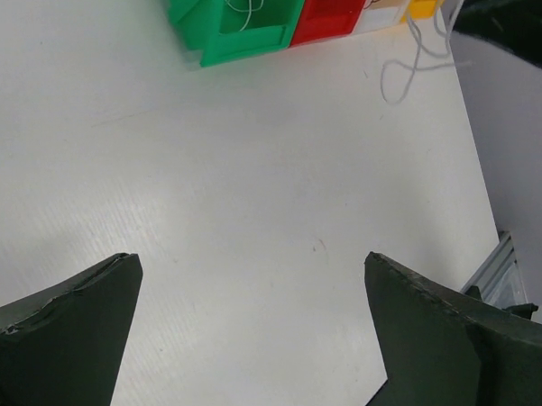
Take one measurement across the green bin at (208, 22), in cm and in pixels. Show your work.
Actual size: about 12.4 cm
Edge pixels: (178, 30), (294, 30)
Apparent size = 294 - 178 = 116 px
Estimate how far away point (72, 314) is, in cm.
9.6
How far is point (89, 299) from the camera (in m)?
0.106
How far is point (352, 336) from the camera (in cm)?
50.6
